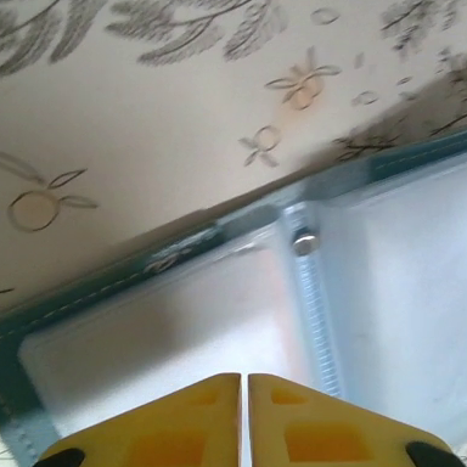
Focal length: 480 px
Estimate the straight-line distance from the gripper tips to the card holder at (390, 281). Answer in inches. 1.7
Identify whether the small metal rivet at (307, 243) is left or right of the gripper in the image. right
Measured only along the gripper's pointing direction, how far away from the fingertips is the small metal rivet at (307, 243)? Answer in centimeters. 3.1
